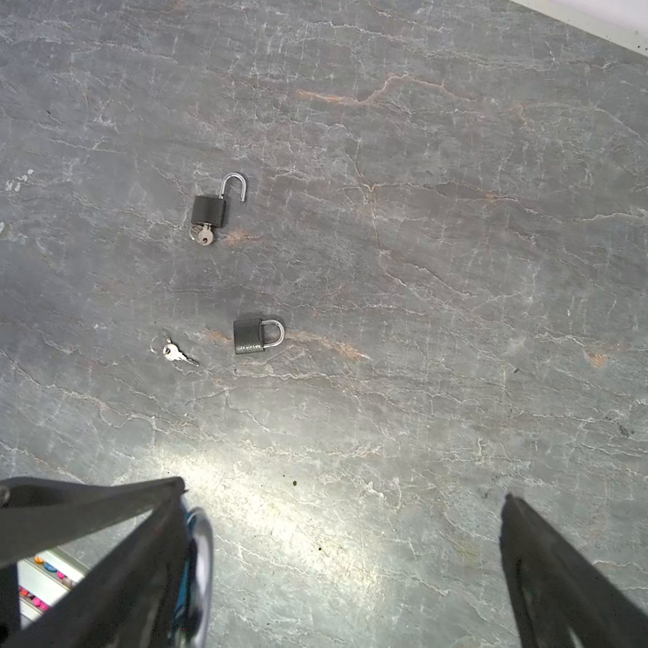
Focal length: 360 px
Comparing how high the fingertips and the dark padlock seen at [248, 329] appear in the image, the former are lower.
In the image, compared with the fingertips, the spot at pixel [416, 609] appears lower.
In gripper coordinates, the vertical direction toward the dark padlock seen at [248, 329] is down.
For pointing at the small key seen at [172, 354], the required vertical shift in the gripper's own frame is down.
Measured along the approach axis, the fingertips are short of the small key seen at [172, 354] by 26.0 cm.
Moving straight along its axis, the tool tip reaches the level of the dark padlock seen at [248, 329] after 25.7 cm.
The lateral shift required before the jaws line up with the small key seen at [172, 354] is 17.3 cm left.
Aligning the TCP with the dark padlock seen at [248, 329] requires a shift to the left.
